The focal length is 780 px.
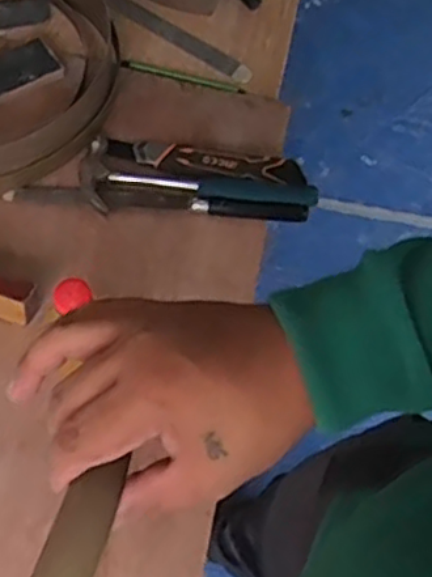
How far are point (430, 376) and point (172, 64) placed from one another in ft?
2.271

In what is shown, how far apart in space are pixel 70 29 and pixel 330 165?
32.71 inches

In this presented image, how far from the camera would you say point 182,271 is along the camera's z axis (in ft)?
2.800

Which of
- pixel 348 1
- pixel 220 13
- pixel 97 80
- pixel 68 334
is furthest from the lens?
pixel 348 1

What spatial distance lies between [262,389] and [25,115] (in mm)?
624

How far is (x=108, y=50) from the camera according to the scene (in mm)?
962

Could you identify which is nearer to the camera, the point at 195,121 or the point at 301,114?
the point at 195,121

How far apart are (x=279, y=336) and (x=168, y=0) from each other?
2.553 feet

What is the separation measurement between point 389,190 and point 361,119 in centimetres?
16.9

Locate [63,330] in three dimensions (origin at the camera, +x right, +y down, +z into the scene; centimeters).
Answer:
(-7.3, 1.9, 37.7)

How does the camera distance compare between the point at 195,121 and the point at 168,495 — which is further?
the point at 195,121

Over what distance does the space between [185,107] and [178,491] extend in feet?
2.108

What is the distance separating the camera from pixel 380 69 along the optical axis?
175.1 centimetres

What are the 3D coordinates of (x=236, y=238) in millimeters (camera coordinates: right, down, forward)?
(22, -55, 855)

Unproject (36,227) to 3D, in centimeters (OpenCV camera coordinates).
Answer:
(-19.5, -6.7, 83.7)

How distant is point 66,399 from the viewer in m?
0.362

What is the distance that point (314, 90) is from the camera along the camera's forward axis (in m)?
1.685

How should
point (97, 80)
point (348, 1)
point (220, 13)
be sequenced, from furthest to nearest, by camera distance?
point (348, 1) → point (220, 13) → point (97, 80)

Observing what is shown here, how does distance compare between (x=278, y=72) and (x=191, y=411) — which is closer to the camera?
(x=191, y=411)

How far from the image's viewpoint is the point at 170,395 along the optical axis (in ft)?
1.104

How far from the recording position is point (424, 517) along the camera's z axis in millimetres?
378

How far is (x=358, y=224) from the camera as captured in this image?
62.14 inches

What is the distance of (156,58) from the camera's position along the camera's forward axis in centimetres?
95.9
